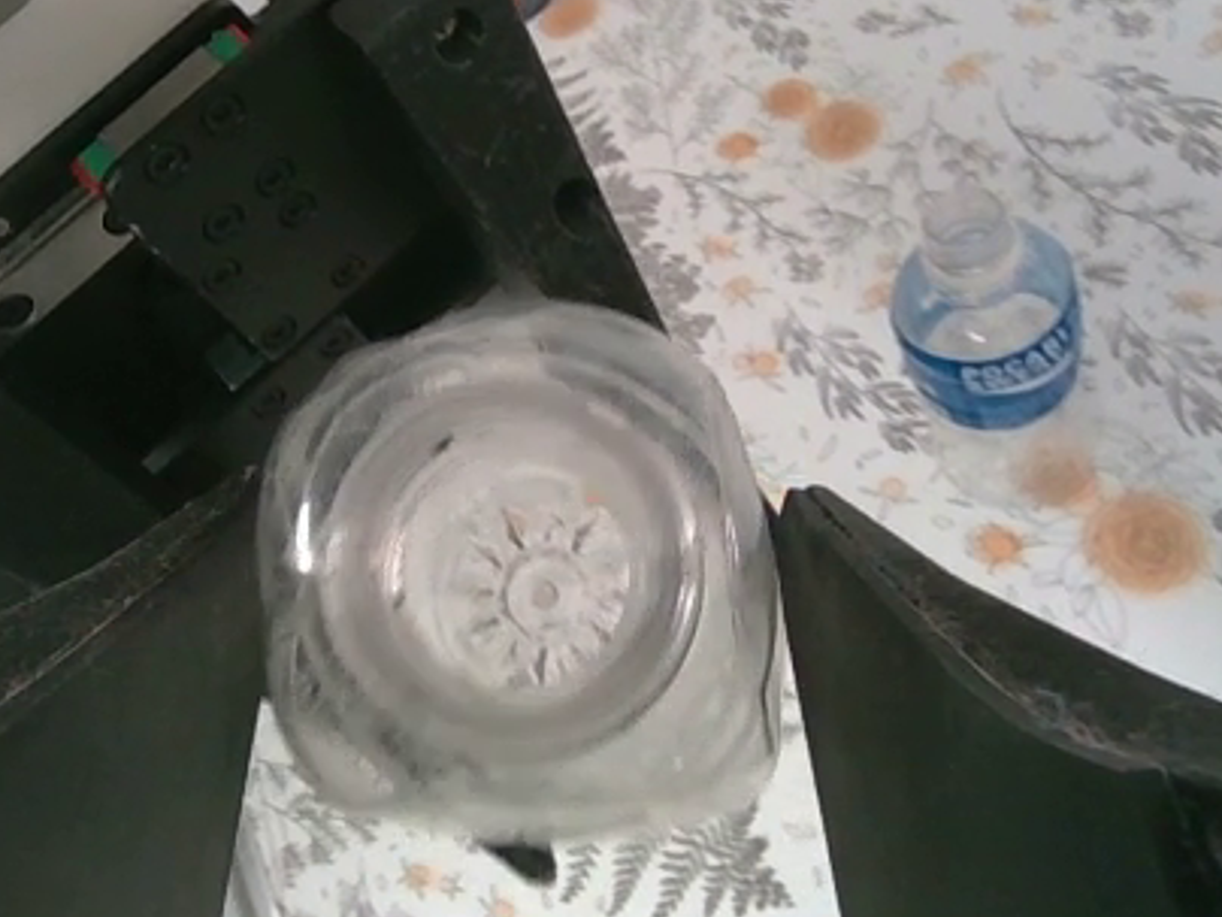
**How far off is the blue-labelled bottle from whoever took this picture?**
38.9 cm

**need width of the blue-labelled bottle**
5.9 cm

